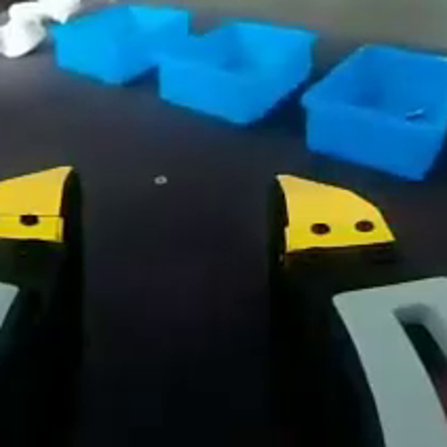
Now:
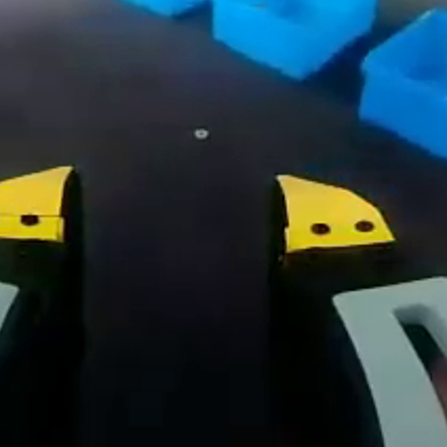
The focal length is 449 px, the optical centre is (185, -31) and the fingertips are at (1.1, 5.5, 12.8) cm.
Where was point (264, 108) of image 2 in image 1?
[216, 153]
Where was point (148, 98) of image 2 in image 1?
[107, 154]
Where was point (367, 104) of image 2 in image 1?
[313, 135]
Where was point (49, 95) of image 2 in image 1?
[14, 159]
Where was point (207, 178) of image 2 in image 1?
[173, 214]
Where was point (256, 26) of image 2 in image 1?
[200, 81]
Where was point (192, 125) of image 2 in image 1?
[151, 174]
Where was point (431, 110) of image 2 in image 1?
[375, 133]
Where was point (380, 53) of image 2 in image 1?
[319, 89]
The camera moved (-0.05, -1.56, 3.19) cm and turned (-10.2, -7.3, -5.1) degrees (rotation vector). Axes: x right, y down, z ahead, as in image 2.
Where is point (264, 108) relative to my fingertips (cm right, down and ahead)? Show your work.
Match in image 1: (216, 153)
Lens distortion: too large to triangulate
Depth: about 33.2 cm
Right of the camera: about 6.1 cm
Down from the camera: about 10.8 cm
From the fingertips = (right, down, depth) - fingertips = (6.1, 10.8, 33.2) - (1.1, 5.5, 12.8) = (5.0, 5.3, 20.4) cm
Between the fingers? no
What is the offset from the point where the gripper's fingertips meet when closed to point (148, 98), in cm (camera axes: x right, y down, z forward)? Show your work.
Match in image 1: (107, 154)
Lens distortion: too large to triangulate
Depth: about 34.1 cm
Right of the camera: about -2.9 cm
Down from the camera: about 10.1 cm
From the fingertips = (right, down, depth) - fingertips = (-2.9, 10.1, 34.1) - (1.1, 5.5, 12.8) = (-4.0, 4.6, 21.3) cm
Between the fingers? no
